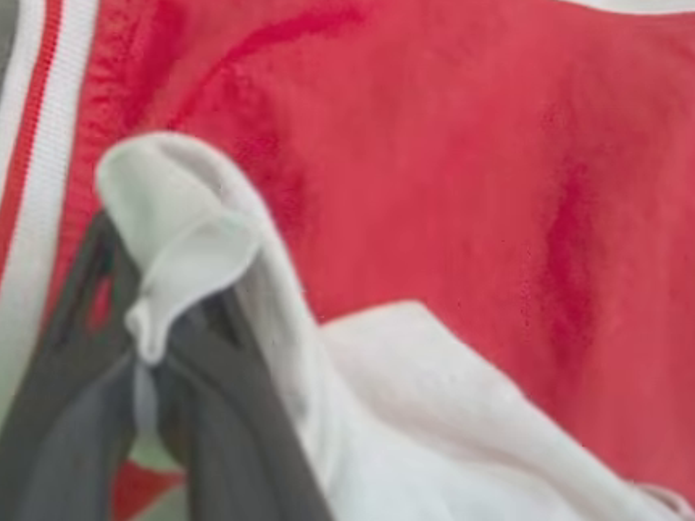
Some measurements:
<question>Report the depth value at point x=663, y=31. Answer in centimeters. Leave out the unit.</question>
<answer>22.3</answer>
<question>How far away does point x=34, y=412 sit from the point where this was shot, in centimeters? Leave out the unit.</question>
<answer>6.8</answer>
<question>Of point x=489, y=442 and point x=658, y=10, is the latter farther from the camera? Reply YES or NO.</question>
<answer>YES</answer>
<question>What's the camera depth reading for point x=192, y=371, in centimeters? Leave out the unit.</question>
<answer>7.8</answer>
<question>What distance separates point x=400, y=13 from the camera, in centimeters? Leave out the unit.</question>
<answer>18.0</answer>
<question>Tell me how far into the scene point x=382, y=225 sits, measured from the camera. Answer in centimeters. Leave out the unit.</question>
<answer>15.7</answer>
